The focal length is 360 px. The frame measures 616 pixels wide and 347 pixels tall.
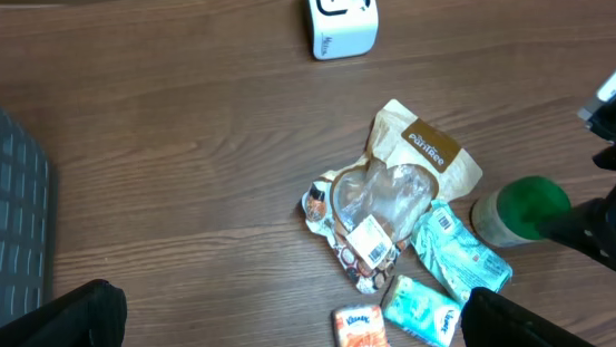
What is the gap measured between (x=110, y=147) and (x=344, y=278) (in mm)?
340

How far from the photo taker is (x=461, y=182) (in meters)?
0.463

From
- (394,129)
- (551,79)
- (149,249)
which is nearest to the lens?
(149,249)

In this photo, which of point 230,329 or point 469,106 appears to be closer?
point 230,329

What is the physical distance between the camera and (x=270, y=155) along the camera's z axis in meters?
0.472

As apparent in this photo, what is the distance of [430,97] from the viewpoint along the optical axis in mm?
520

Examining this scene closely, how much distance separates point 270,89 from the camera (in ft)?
1.654

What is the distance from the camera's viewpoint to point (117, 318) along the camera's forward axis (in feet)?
0.308

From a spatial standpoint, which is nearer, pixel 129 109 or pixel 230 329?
pixel 230 329

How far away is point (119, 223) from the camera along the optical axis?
428mm

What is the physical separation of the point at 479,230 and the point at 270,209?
0.836 ft

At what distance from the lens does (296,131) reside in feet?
1.597

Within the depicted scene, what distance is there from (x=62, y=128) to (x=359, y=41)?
0.417 meters

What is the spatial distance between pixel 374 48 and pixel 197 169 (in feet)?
1.019

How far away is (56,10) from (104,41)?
99 millimetres

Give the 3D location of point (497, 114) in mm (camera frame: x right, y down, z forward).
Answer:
(265, -83, 519)

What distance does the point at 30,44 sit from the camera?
50.0 centimetres

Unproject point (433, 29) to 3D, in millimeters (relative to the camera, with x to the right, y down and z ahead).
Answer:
(192, -220, 561)

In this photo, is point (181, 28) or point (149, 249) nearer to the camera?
point (149, 249)

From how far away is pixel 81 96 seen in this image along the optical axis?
1.573ft

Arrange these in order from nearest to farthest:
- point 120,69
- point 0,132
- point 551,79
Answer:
point 0,132
point 120,69
point 551,79

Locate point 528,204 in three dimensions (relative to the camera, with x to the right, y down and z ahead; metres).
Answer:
(0.229, 0.033, 0.386)

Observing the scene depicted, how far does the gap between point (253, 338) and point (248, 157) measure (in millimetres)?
216
